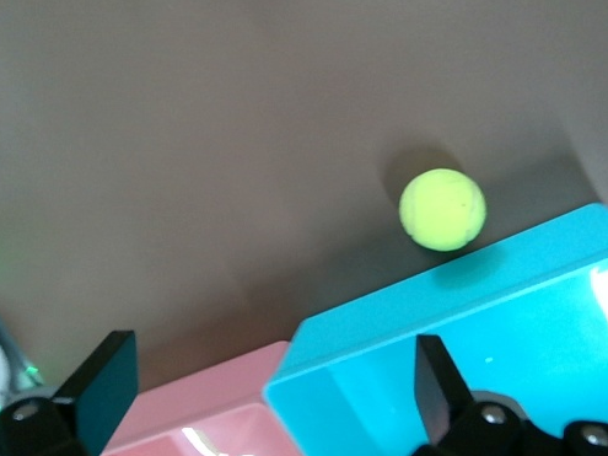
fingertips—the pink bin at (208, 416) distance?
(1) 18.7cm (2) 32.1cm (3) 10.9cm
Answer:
2
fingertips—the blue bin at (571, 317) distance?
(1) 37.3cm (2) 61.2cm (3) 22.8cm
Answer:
1
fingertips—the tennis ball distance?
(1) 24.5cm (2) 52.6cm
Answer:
1
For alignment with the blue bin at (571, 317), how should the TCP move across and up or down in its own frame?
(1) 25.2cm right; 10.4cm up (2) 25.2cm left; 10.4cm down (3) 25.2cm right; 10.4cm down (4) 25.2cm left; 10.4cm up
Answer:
3
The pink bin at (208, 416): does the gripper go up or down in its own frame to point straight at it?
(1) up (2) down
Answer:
2
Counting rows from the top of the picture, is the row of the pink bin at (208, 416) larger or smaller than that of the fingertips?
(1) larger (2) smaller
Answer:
1
